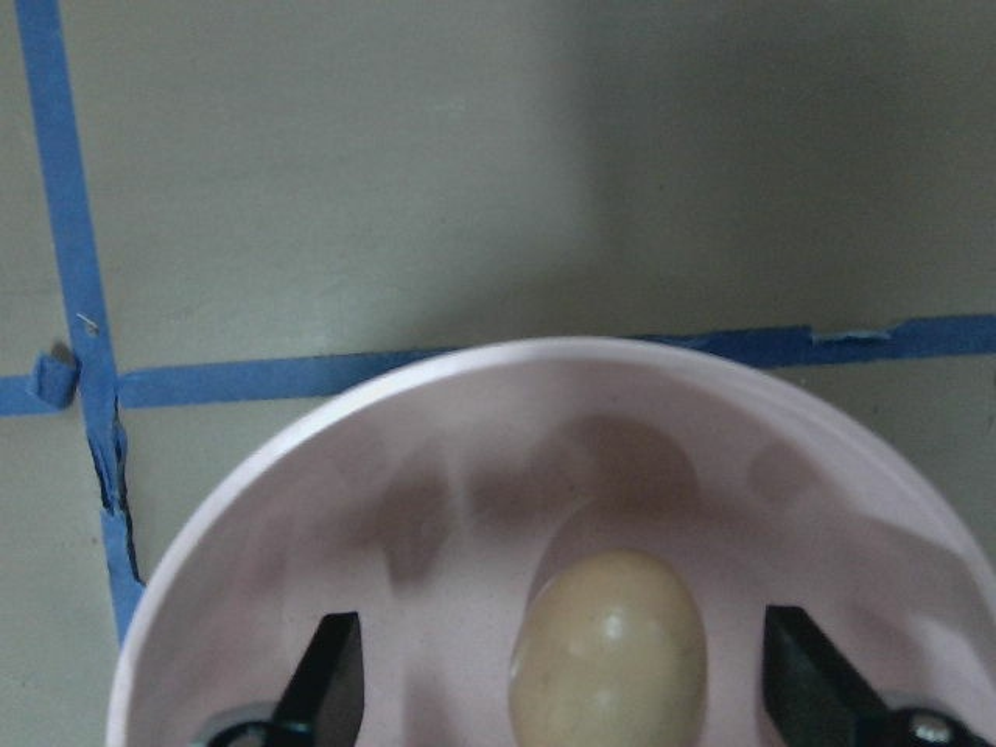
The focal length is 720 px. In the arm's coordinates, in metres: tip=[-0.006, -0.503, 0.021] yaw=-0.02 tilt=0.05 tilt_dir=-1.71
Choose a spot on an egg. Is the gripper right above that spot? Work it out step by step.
Egg: pixel (610, 645)
Spot straight below the gripper: (558, 634)
Error right in the image ≈ 0.010 m
Error up in the image ≈ 0.005 m
Image right, in the arm's axes = (cos(yaw), sin(yaw)) = (cos(-0.02), sin(-0.02)) = (1.000, -0.020)
Image up, in the arm's axes = (-sin(yaw), cos(yaw)) = (0.020, 1.000)
Move = error right · image right + error up · image up = 0.010 · (1.000, -0.020) + 0.005 · (0.020, 1.000) = (0.010, 0.005) m
Goal = tip + move = (-0.006, -0.503) + (0.010, 0.005) = (0.004, -0.498) m
Length of the move = √(0.010² + 0.005²) = 0.011 m
Lined up (within 0.02 m)? 0.011 < 0.02, so yes
